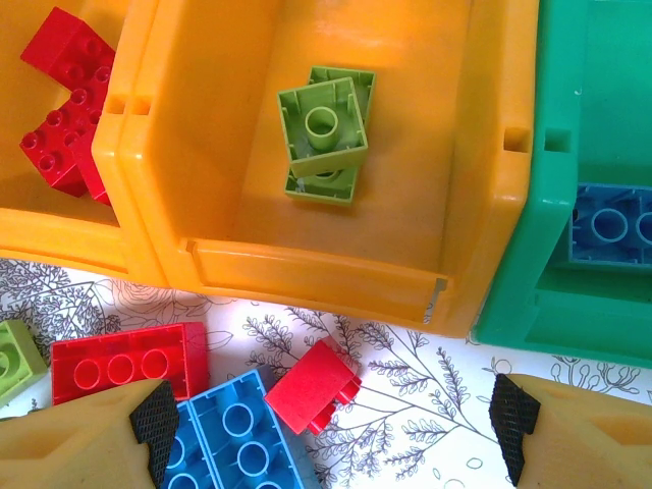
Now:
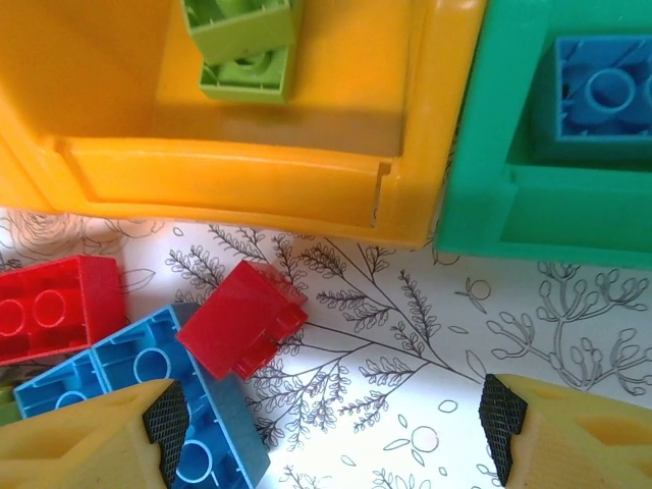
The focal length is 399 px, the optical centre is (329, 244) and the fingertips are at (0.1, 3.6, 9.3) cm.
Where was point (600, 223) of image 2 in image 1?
[600, 335]
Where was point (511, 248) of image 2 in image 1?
[532, 346]
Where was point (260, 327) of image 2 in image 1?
[331, 394]
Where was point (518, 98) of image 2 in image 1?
[543, 256]
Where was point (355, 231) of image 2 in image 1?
[409, 324]
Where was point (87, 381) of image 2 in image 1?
[181, 425]
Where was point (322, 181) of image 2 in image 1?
[389, 287]
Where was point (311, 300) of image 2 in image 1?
[363, 367]
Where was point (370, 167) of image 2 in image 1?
[429, 280]
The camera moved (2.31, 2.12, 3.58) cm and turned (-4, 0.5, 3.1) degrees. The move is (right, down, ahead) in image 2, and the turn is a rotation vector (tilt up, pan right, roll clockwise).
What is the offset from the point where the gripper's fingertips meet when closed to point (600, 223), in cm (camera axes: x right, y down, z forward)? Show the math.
Same point in image 1: (600, 335)
Lens distortion: small
Without the rotation = (600, 335) rotated by (4, -0.5, -3.1) degrees = (595, 291)
Parallax in y = 291 - 223 = 68 px
Pixels from centre = 291 - 244 = 47 px
Depth = (focal length * move down - pixels from centre * move ahead) / parallax = (399 * 2.12 - 47 * 3.58) / 68 = (845.88 - 168.26) / 68 = 677.62 / 68 = 10.0 cm
Right of the camera = (x - centre x) * depth / focal length = (600 - 329) * 10.0 / 399 = 6.8 cm
Down from the camera = (y - centre y) * depth / focal length = (223 - 244) * 10.0 / 399 = -0.5 cm
Offset = (right, down, depth) - fingertips = (6.8, -0.5, 10.0) - (0.1, 3.6, 9.3) = (6.7, -4.1, 0.7) cm
If I closed now, would that point be between the fingertips? no
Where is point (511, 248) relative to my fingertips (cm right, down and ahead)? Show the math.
Same point in image 1: (532, 346)
Lens distortion: small
Without the rotation = (532, 346) rotated by (4, -0.5, -3.1) degrees = (529, 306)
Parallax in y = 306 - 248 = 58 px
Pixels from centre = 306 - 244 = 62 px
Depth = (focal length * move down - pixels from centre * move ahead) / parallax = (399 * 2.12 - 62 * 3.58) / 58 = (845.88 - 221.96) / 58 = 623.92 / 58 = 10.8 cm
Right of the camera = (x - centre x) * depth / focal length = (511 - 329) * 10.8 / 399 = 4.9 cm
Down from the camera = (y - centre y) * depth / focal length = (248 - 244) * 10.8 / 399 = 0.1 cm
Offset = (right, down, depth) - fingertips = (4.9, 0.1, 10.8) - (0.1, 3.6, 9.3) = (4.8, -3.5, 1.5) cm
If I closed now, would that point be between the fingertips? no
